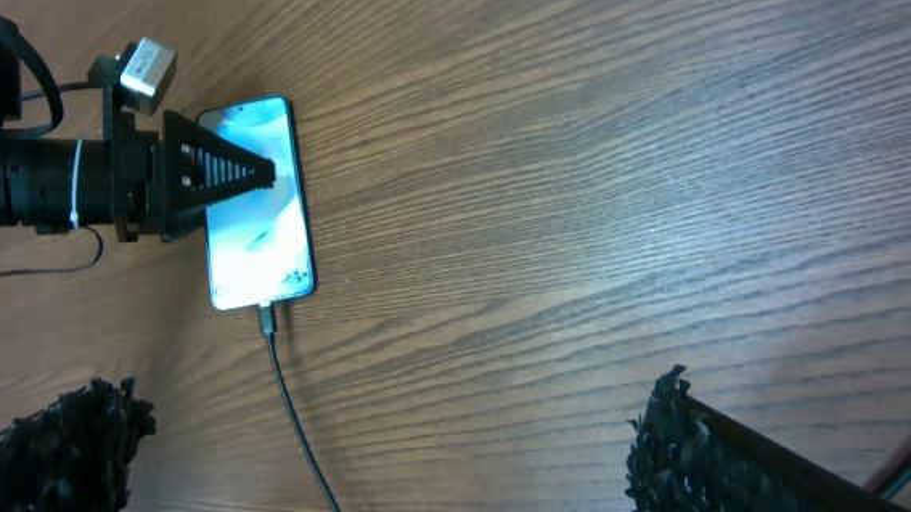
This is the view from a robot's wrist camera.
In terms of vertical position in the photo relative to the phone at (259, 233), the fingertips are further down.
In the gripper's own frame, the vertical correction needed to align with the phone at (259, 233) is 3.8 in down.
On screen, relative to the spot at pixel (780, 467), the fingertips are higher.
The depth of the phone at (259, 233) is 15.1 in.
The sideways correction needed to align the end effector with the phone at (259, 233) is 3.9 in to the left.
